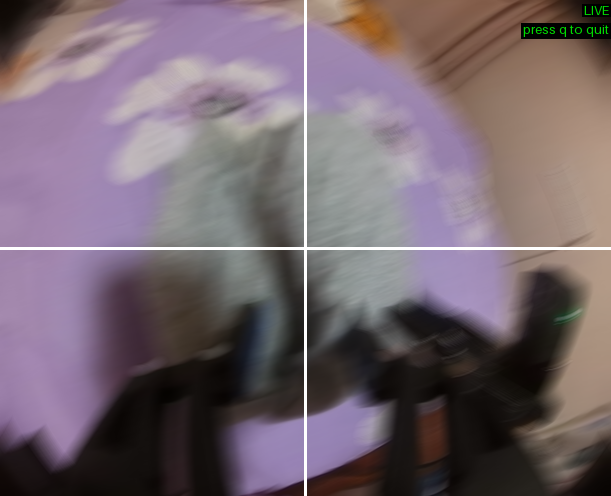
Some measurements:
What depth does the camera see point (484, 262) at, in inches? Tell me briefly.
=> Its depth is about 18.4 inches.
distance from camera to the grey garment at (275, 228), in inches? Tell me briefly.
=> Close to 5.5 inches.
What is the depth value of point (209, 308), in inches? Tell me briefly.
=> About 5.1 inches from the camera.
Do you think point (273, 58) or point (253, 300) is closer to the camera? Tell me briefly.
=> Point (253, 300) is the nearer one.
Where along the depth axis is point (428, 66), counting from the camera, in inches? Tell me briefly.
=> Close to 39.3 inches.
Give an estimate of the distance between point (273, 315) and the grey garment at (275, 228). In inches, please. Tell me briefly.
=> Roughly 2.0 inches in a straight line.
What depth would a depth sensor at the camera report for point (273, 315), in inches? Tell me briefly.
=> Estimated at 5.1 inches.
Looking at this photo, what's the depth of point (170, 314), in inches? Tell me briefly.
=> Approximately 4.8 inches.
